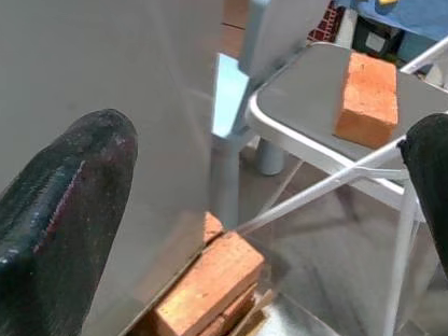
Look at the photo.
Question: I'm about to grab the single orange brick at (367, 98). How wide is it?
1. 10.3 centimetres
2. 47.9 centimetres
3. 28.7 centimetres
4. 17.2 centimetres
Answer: 1.

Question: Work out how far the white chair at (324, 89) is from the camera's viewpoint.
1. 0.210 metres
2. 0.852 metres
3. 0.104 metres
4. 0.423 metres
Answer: 2.

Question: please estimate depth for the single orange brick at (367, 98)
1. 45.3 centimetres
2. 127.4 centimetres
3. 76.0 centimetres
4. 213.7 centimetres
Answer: 3.

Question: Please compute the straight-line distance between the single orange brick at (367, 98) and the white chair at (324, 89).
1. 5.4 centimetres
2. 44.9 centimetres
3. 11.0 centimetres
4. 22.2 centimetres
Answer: 3.

